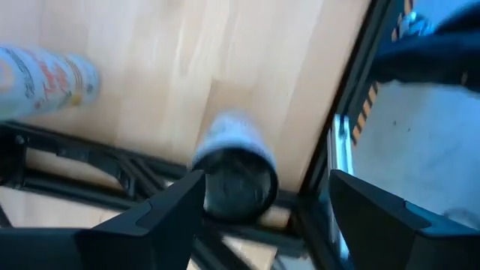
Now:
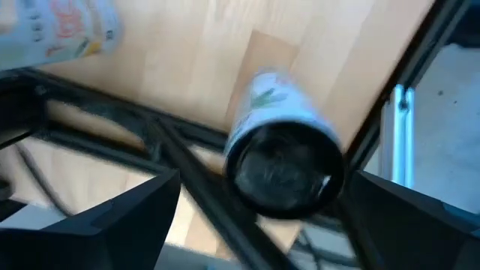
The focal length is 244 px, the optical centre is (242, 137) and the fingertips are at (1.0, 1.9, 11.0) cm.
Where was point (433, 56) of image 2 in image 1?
[360, 91]
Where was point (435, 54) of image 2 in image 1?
[364, 89]
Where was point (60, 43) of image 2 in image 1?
[47, 98]
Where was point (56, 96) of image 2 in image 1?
[36, 144]
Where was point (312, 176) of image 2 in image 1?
[255, 187]
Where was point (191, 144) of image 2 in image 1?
[163, 179]
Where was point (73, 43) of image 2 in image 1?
[57, 97]
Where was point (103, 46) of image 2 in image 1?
[83, 98]
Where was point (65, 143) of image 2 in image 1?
[40, 190]
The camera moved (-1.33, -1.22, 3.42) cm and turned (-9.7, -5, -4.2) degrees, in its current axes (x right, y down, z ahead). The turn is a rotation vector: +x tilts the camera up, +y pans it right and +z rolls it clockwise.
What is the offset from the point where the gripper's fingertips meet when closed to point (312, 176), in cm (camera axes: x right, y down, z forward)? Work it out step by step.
In image 1: (255, 187)
Lens distortion: small
With the camera's turn undone = (255, 187) rotated by (9.7, 5, 4.2) degrees = (274, 147)
Shift in x = 274 - 312 = -38 px
Pixels from centre = 274 - 242 = 32 px
Depth = (focal length * move right - pixels from centre * move ahead) / shift = (244 * (-1.33) - 32 * 3.42) / (-38) = (-324.52 - 109.44) / (-38) = -433.96 / (-38) = 11.4 cm
Right of the camera = (x - centre x) * depth / focal length = (312 - 242) * 11.4 / 244 = 3.3 cm
Down from the camera = (y - centre y) * depth / focal length = (176 - 137) * 11.4 / 244 = 1.8 cm
Offset = (right, down, depth) - fingertips = (3.3, 1.8, 11.4) - (1.0, 1.9, 11.0) = (2.3, -0.1, 0.4) cm
Would the fingertips close on that exact spot? maybe
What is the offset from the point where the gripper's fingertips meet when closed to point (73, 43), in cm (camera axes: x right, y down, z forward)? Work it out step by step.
In image 1: (57, 97)
Lens distortion: small, but the parallax is too slight for a reliable depth
Depth by eye ≈ 17.4 cm
Right of the camera ≈ -12.2 cm
Down from the camera ≈ -6.8 cm
Offset = (right, down, depth) - fingertips = (-12.2, -6.8, 17.4) - (1.0, 1.9, 11.0) = (-13.2, -8.7, 6.4) cm
Would the fingertips close on that exact spot? no
